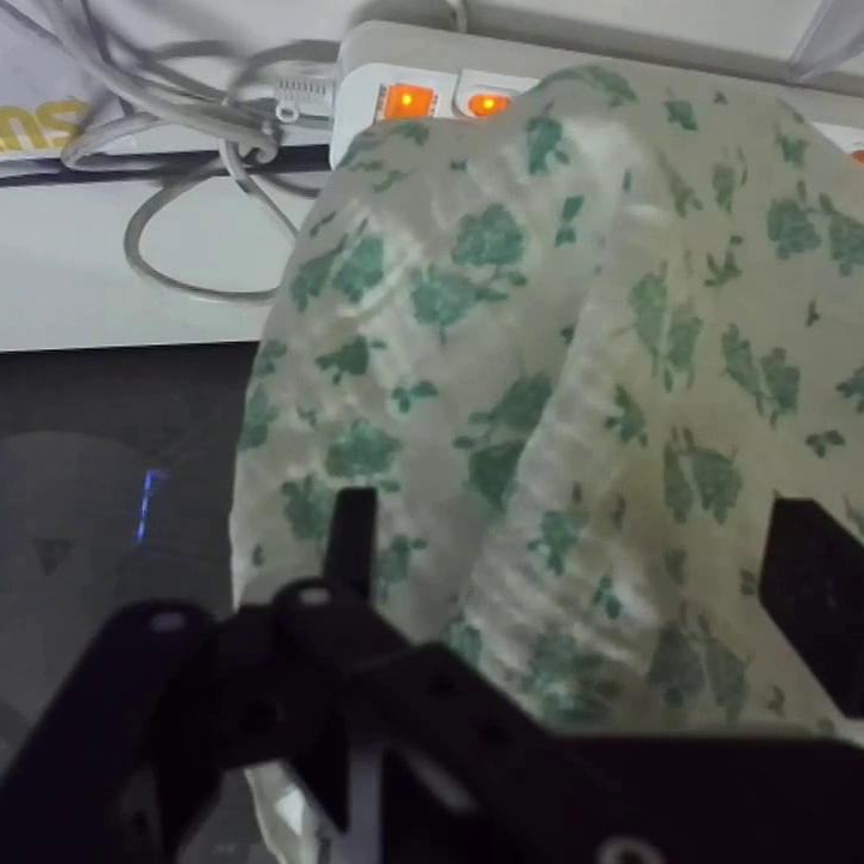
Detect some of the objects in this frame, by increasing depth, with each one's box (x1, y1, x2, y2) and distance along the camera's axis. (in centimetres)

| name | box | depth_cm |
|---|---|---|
| white cable | [40, 0, 278, 161] | 44.4 |
| white cable | [60, 113, 166, 172] | 45.6 |

